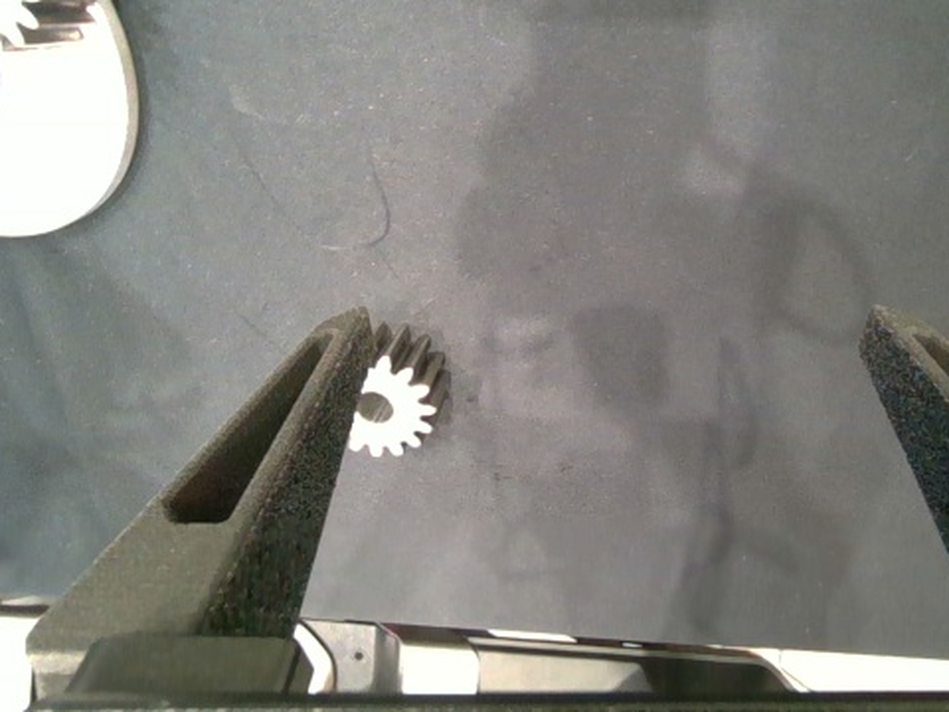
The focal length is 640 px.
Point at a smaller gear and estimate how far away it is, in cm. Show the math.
Position in the image: (406, 378)
Edge pixels: (388, 449), (417, 338)
Apparent size = √((417 − 388)² + (449 − 338)²) = 115 px
Actual size ≈ 4.8 cm
Distance from the camera = focal length × actual size ÷ apparent size = 640 × 4.8 ÷ 115 = 26.7 cm
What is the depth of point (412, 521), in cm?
33.1
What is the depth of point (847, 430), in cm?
29.0
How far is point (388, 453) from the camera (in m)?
0.312
